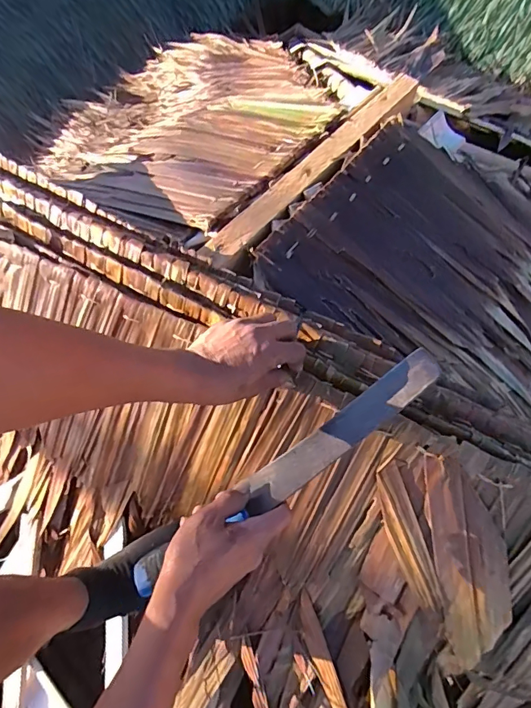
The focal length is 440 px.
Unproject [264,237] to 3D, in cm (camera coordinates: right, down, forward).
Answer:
(-0.2, -16.2, 60.4)

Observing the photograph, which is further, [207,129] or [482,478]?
[207,129]

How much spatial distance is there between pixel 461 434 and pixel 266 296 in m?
0.271

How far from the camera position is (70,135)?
194.0cm

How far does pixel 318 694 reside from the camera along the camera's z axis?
0.553 meters

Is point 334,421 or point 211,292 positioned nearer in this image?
point 334,421

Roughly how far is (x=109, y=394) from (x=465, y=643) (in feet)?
1.699

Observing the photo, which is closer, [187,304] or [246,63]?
[187,304]

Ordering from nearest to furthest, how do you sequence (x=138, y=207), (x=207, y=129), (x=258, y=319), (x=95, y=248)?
1. (x=258, y=319)
2. (x=95, y=248)
3. (x=138, y=207)
4. (x=207, y=129)

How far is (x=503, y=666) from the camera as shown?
1.746 feet

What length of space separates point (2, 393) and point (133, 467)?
32.2 centimetres

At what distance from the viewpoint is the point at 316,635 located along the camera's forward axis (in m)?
0.554

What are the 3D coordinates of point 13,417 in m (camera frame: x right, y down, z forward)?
(-0.166, 0.042, 0.287)

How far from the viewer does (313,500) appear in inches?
20.01

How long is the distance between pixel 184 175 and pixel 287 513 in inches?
22.41

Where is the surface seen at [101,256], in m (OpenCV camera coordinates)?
(-0.202, -0.120, 0.536)

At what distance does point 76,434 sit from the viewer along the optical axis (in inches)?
22.63

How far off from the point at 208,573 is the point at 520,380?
1.960 feet

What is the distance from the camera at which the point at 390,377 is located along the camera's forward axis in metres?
0.455

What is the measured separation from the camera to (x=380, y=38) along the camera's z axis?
234.5 cm

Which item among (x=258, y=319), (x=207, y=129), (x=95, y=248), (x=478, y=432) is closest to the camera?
(x=258, y=319)

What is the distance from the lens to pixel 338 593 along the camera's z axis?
0.548m

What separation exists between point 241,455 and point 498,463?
0.287 metres
